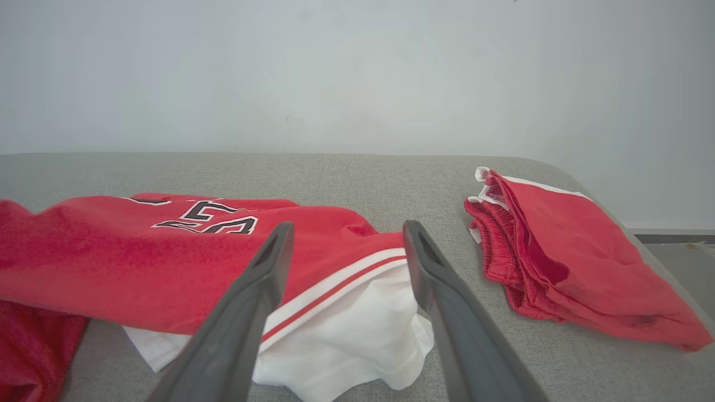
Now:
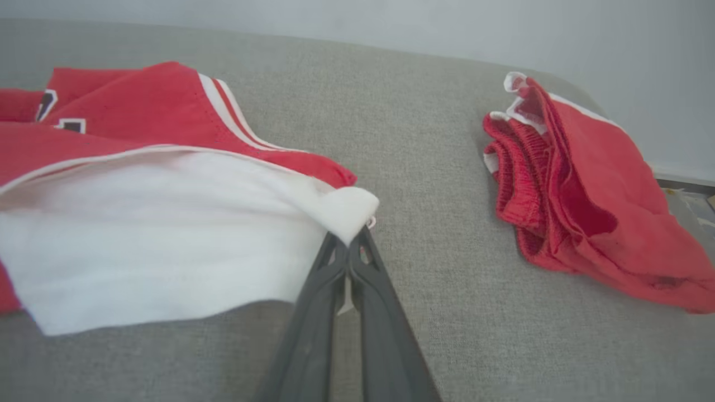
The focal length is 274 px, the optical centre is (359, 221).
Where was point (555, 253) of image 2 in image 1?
[533, 302]
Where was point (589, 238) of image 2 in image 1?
[554, 286]
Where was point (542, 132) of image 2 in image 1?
[507, 208]
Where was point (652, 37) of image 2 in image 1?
[613, 116]
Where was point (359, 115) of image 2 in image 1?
[368, 208]
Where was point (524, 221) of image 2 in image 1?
[506, 279]
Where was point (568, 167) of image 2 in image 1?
[528, 233]
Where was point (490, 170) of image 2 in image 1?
[477, 241]
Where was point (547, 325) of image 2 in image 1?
[542, 368]
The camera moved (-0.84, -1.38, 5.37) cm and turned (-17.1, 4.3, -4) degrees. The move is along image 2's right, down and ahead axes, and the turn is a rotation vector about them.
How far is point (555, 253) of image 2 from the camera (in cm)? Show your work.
Same point in image 1: (533, 302)
Lens distortion: small
Without the rotation = (533, 302) rotated by (17.1, -4.3, 4) degrees = (496, 227)
Disparity in x = 496 - 555 = -59 px
Pixels from centre = 496 - 359 = 137 px
Depth = (focal length * move right - pixels from centre * move ahead) / disparity = (274 * (-0.84) - 137 * 5.37) / (-59) = (-230.16 - 735.69) / (-59) = -965.85 / (-59) = 16.4 cm
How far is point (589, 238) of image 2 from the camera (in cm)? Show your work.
Same point in image 1: (554, 286)
Lens distortion: small
Without the rotation = (554, 286) rotated by (17.1, -4.3, 4) degrees = (517, 214)
Disparity in x = 517 - 589 = -72 px
Pixels from centre = 517 - 359 = 158 px
Depth = (focal length * move right - pixels from centre * move ahead) / disparity = (274 * (-0.84) - 158 * 5.37) / (-72) = (-230.16 - 848.46) / (-72) = -1078.62 / (-72) = 15.0 cm
